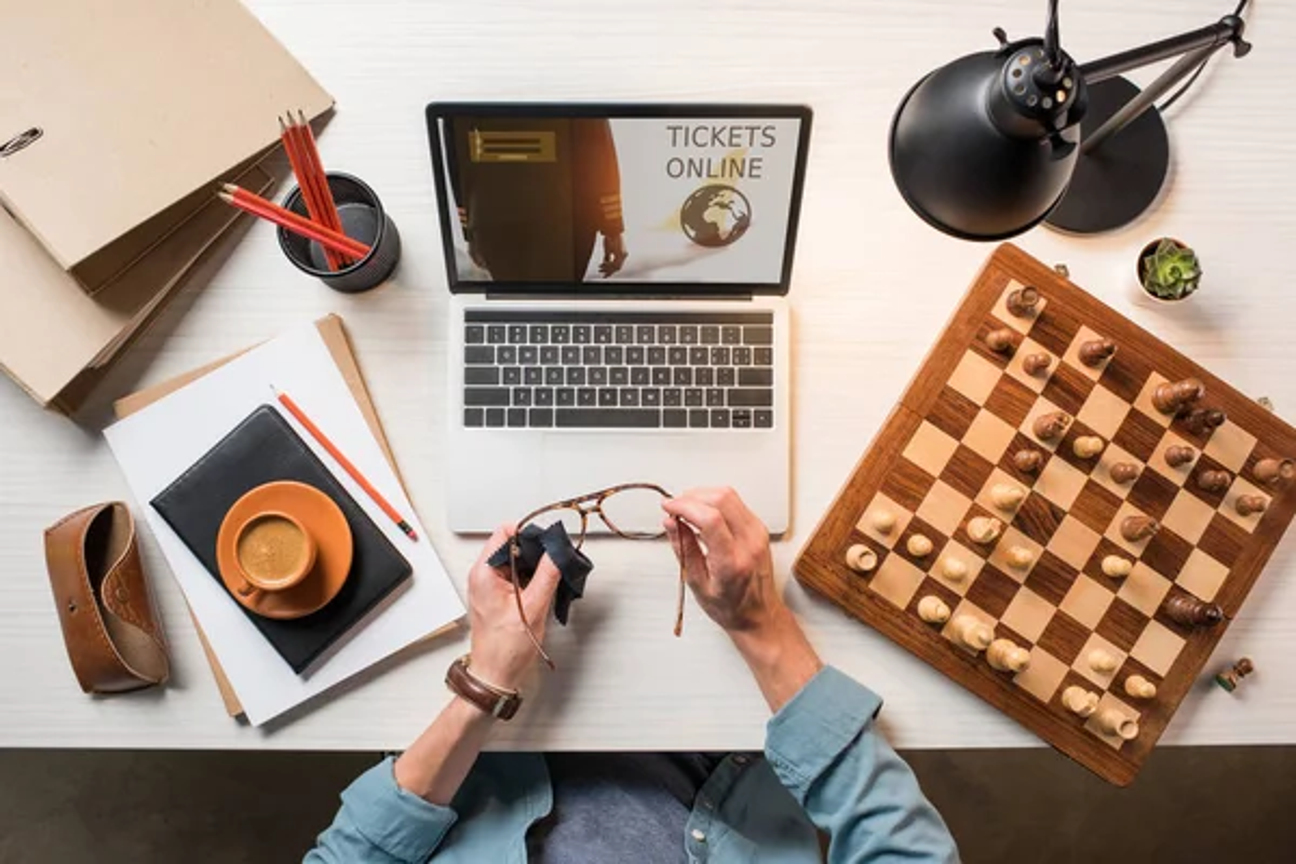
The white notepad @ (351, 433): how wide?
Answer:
20.9 cm.
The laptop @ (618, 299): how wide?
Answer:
29.4 cm.
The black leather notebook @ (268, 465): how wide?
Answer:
13.3 cm.
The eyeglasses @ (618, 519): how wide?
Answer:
14.3 cm.
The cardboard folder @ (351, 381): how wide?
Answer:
25.7 cm.
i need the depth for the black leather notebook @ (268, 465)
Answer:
100.3 cm.
